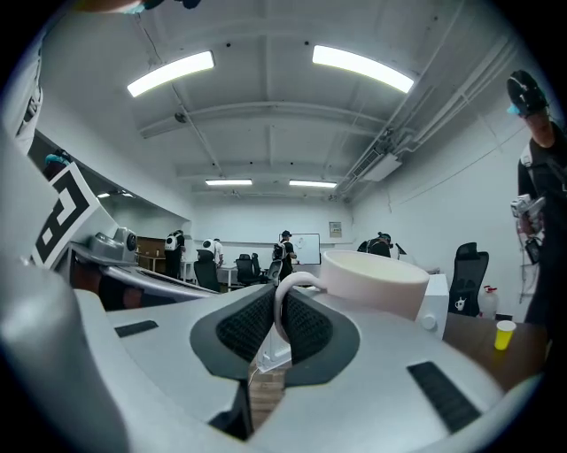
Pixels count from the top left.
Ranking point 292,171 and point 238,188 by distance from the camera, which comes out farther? point 238,188
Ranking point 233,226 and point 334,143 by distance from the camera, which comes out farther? point 233,226
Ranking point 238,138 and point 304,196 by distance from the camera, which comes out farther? point 304,196
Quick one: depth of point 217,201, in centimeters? 449cm
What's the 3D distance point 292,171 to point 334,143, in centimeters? 128cm
